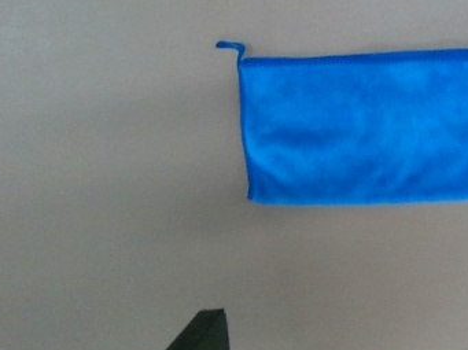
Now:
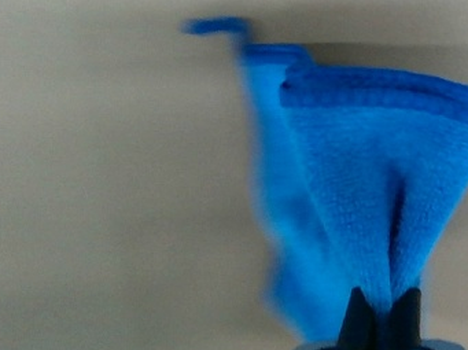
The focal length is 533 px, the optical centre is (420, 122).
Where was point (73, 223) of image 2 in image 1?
[239, 171]
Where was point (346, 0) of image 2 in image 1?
[365, 40]
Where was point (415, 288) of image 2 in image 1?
on the gripper
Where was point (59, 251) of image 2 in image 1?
[233, 188]
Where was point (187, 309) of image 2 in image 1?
[300, 211]
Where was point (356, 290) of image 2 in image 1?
on the gripper
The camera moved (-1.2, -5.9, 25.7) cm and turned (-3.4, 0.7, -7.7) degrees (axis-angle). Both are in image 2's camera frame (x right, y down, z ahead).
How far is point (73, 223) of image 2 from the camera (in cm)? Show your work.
Same point in image 1: (239, 171)
Lens distortion: too large to triangulate
Depth by eye ≈ 26.8 cm
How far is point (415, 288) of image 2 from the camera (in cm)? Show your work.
Same point in image 1: it moves with the camera, so can't triangulate
Depth by eye ≈ 15.5 cm
